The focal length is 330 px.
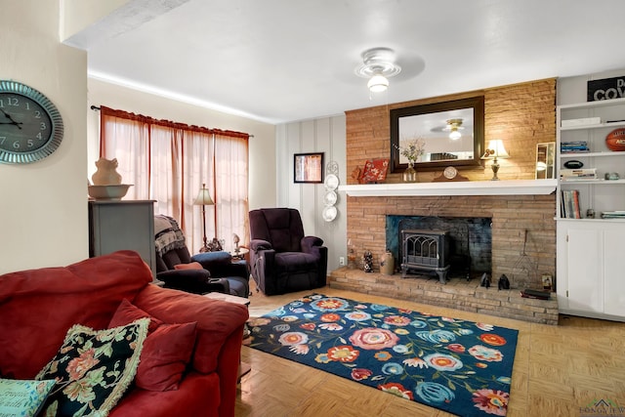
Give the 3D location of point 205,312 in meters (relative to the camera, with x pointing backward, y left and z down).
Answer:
(-1.58, 0.51, 0.49)

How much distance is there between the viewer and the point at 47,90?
1.90 meters

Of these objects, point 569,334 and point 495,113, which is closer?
point 569,334

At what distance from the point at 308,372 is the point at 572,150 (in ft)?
11.2

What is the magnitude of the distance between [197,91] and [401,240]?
3225mm

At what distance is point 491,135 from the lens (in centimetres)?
388

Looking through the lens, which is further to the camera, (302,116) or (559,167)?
(302,116)

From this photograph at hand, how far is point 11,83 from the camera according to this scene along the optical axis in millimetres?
1731

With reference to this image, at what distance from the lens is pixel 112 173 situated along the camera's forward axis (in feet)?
7.54

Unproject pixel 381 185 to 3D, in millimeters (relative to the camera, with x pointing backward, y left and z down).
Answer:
(-4398, -912, -310)

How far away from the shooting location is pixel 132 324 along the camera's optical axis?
1539 mm

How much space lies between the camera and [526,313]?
3.38 meters

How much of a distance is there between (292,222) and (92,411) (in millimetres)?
3815

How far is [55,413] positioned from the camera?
49.1 inches

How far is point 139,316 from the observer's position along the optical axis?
1.61 metres

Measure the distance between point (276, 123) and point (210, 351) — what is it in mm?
4707

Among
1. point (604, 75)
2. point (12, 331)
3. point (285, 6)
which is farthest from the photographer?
point (604, 75)

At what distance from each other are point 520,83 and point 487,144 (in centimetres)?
71

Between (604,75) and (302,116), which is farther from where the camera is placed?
(302,116)

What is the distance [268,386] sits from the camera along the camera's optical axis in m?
2.26

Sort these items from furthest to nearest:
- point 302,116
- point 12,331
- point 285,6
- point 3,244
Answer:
1. point 302,116
2. point 285,6
3. point 3,244
4. point 12,331

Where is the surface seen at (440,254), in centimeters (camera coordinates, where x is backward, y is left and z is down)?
(-406, -157, 56)

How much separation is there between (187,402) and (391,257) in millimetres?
3487
